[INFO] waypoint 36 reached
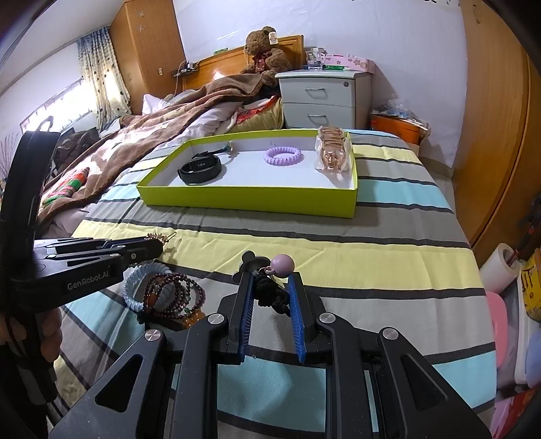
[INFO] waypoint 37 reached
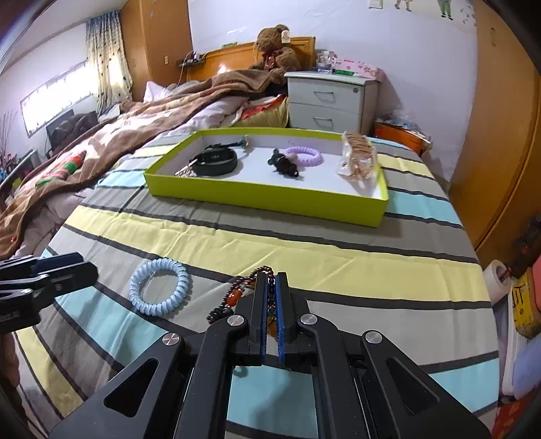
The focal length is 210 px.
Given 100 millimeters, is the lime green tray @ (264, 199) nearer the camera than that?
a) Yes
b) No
b
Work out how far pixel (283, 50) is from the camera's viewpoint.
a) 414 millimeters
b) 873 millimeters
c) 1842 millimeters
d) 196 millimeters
b
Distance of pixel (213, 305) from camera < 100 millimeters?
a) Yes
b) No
b
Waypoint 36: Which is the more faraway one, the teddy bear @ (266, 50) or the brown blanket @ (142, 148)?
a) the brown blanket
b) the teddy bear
b
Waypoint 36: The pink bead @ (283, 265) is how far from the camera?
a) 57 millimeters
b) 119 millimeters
b
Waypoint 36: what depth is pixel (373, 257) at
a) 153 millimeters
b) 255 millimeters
a
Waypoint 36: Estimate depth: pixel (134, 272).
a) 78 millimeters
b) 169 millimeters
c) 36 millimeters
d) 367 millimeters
b
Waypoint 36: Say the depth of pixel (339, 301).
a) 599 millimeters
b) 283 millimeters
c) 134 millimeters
c
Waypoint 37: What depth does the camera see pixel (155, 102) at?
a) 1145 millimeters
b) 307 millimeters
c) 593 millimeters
a
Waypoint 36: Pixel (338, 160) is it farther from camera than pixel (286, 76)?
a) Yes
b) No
b
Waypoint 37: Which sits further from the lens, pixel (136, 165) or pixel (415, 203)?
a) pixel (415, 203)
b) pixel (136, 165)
b
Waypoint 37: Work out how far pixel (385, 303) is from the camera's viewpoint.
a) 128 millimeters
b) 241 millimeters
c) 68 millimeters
a
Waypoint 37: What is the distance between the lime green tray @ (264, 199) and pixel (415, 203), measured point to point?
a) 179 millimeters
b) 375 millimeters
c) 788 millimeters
a
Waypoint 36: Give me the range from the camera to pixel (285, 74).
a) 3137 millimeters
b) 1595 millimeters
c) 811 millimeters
c
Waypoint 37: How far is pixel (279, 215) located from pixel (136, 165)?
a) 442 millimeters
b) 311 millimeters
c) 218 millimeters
b
